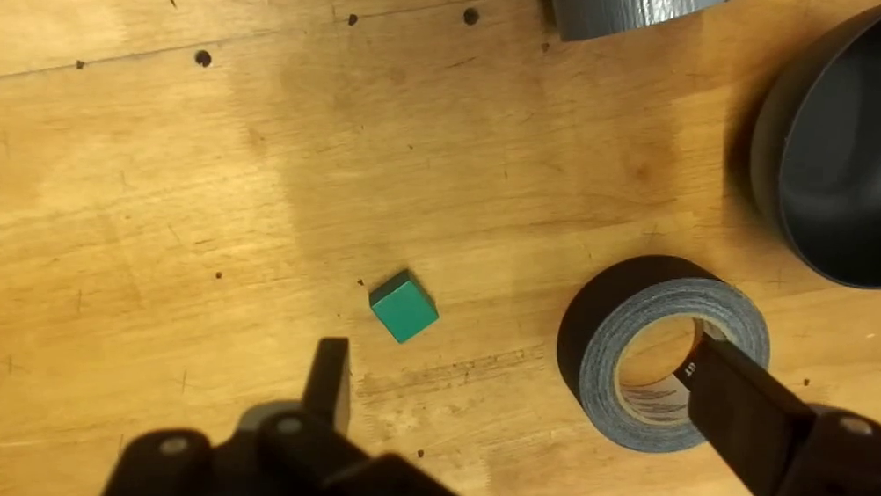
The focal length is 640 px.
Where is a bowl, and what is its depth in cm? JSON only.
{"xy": [859, 168], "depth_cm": 43.1}
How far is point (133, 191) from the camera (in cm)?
39.7
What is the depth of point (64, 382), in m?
0.436
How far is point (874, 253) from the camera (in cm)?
41.8
